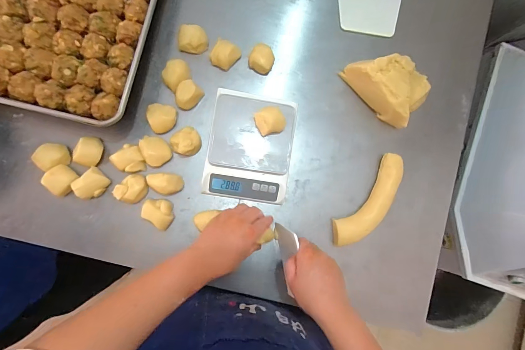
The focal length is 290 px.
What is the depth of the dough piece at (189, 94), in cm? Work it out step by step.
Edge pixels: (198, 85), (177, 106)
Actual size: about 5.2 cm
Apparent size = sqrt((198 - 177)^2 + (106 - 85)^2) = 30 px
Distance = focal length * actual size / apparent size = 290 * 5.2 / 30 = 50.3 cm
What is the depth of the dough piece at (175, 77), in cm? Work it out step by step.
Edge pixels: (163, 83), (186, 62)
Actual size: about 5.4 cm
Apparent size = sqrt((186 - 163)^2 + (83 - 62)^2) = 31 px
Distance = focal length * actual size / apparent size = 290 * 5.4 / 31 = 50.5 cm
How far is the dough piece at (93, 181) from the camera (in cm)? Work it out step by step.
Edge pixels: (76, 196), (103, 173)
Actual size: about 5.8 cm
Apparent size = sqrt((103 - 76)^2 + (196 - 173)^2) = 35 px
Distance = focal length * actual size / apparent size = 290 * 5.8 / 35 = 48.1 cm
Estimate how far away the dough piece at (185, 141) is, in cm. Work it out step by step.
Edge pixels: (169, 141), (201, 141)
Actual size: about 5.6 cm
Apparent size = 201 - 169 = 32 px
Distance = focal length * actual size / apparent size = 290 * 5.6 / 32 = 50.8 cm
